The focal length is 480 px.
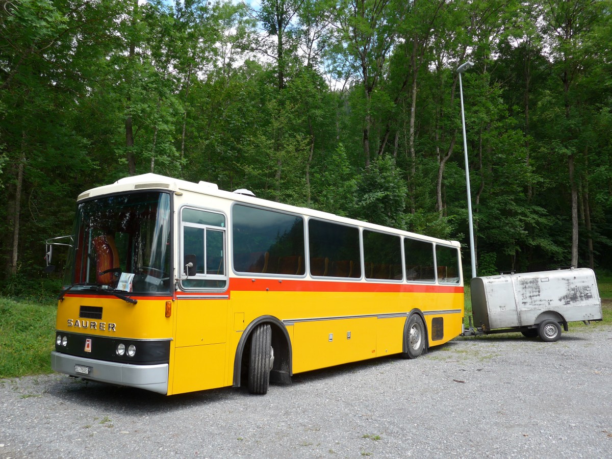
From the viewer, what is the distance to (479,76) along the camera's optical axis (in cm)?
3294

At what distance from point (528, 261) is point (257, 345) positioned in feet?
118

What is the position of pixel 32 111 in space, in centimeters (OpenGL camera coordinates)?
(-876, 376, -1536)

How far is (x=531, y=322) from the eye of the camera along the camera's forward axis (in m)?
13.5

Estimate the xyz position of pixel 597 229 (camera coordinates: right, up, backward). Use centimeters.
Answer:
(2324, 2, -3819)

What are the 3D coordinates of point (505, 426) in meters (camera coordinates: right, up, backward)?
(2.35, -2.32, -5.65)

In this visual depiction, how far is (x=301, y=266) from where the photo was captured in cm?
801

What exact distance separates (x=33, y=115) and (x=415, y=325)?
13643mm

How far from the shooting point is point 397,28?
29.5 meters

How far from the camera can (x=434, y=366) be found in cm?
996

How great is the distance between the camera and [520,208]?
33812mm

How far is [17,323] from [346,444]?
31.7 ft

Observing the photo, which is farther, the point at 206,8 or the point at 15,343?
the point at 206,8

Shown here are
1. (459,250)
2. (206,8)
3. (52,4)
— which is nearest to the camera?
(52,4)

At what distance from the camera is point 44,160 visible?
55.1 feet

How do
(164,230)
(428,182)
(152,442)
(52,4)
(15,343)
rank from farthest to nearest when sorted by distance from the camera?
1. (428,182)
2. (52,4)
3. (15,343)
4. (164,230)
5. (152,442)

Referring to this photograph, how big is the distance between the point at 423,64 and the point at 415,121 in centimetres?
423

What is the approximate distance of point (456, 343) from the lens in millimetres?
14047

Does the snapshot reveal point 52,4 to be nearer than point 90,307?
No

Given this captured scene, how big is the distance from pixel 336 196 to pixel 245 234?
16382 mm

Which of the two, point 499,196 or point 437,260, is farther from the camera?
point 499,196

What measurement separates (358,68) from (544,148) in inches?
525

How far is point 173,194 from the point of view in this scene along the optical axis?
602 cm
